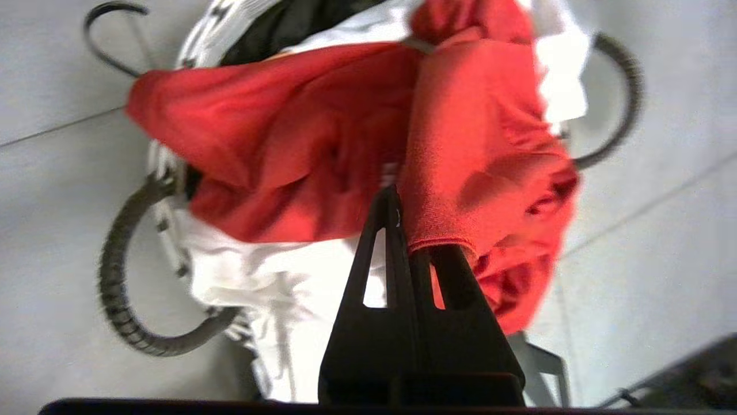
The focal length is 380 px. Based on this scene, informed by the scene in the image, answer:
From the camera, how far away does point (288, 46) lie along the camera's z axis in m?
0.319

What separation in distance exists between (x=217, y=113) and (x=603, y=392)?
1240 millimetres

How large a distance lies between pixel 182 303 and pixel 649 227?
1.103 metres

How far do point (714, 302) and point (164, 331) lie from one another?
1508 mm

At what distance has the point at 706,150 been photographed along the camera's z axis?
1.009 meters

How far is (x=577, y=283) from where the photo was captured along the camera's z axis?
3.049 feet

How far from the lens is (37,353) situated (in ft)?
1.751

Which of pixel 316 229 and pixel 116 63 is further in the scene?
pixel 116 63

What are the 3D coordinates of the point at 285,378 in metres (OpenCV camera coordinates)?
(-0.068, 0.140, 0.317)

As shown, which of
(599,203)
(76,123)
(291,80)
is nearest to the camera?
(291,80)

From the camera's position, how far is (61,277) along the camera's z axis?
52.9 cm

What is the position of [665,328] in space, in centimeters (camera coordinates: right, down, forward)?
(87.3, 34.7, 110.6)

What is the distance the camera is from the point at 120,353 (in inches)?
22.52

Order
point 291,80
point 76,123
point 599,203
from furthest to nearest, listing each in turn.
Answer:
point 599,203 → point 76,123 → point 291,80

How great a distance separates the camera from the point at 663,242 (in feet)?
3.335

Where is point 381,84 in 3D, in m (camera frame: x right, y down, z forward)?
(0.010, -0.094, 0.284)

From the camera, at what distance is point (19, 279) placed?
1.678 feet

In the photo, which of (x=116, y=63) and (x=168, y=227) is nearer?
(x=168, y=227)

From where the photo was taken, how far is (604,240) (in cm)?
93.7

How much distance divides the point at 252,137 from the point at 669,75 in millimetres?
1057

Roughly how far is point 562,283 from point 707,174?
0.548 metres

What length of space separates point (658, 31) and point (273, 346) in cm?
106.2

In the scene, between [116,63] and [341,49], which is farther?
[116,63]
